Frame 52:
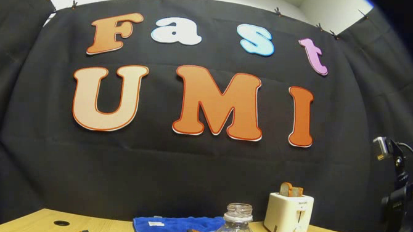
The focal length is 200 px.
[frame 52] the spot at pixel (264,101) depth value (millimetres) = 857
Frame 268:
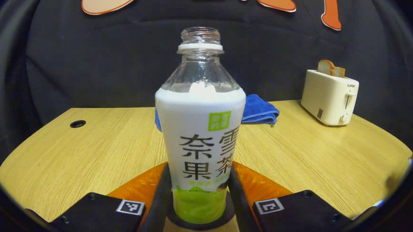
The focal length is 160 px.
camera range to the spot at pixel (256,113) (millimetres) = 422
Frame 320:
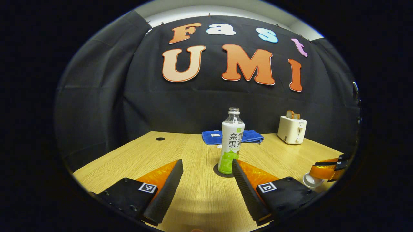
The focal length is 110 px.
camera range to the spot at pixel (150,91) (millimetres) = 653
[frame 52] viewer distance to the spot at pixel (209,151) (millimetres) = 756
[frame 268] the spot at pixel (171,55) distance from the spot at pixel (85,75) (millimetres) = 359
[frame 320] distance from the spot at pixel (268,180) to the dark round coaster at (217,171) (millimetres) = 263
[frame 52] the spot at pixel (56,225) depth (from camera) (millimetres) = 404
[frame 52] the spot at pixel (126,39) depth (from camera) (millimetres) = 803
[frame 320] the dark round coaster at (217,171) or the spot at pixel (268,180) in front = spot at pixel (268,180)
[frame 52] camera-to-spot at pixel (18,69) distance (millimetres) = 566
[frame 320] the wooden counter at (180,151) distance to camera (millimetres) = 445
